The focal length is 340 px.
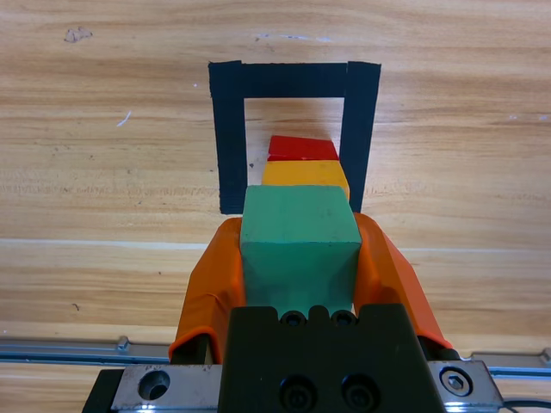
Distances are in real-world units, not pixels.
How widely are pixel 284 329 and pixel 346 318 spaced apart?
18 millimetres

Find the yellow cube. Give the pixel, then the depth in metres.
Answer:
[306, 173], 0.168 metres

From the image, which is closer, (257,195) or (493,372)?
(257,195)

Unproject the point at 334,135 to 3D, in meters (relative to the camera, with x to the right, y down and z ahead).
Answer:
(0.039, -0.048, 0.220)

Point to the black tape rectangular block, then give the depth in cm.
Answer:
(226, 138), 22.3 cm

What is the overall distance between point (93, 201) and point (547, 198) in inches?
12.81

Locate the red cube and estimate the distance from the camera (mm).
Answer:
(301, 147), 204 mm

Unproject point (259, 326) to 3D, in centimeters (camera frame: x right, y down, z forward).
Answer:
(-0.3, 2.7, 7.6)

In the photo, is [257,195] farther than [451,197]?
No

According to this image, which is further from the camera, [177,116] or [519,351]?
[519,351]

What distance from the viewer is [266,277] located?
12.3 centimetres

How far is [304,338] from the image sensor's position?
0.240 ft

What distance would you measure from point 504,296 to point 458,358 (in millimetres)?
243

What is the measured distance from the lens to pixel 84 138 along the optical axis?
0.227 m

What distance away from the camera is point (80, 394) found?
1.179 ft

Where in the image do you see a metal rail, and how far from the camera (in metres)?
(69, 351), 0.312 metres

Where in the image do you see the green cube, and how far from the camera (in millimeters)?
[298,250], 116 millimeters

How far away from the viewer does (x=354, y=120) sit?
21.5 centimetres

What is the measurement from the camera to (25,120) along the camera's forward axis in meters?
0.222

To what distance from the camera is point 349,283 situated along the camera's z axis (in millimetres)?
124

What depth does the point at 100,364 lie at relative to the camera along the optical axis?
31.2cm

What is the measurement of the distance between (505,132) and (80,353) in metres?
0.387
